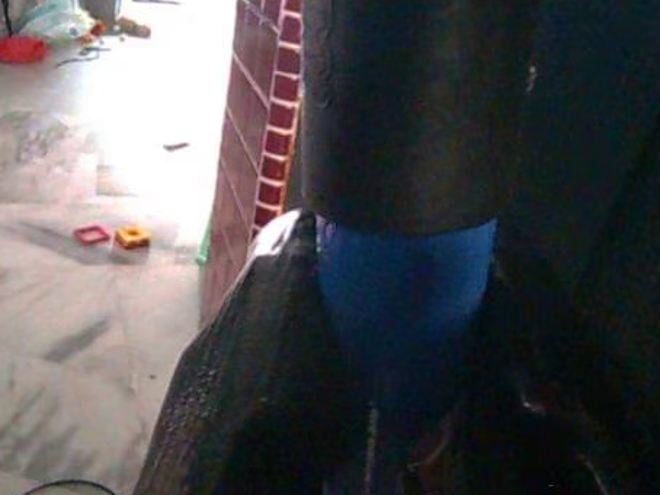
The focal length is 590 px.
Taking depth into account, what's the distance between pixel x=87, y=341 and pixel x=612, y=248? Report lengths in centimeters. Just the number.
107.6
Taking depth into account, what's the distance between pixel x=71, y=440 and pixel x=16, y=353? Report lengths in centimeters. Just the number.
24.9
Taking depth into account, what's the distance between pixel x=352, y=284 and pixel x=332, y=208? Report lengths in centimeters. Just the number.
0.9
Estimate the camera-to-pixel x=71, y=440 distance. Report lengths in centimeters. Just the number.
101.2
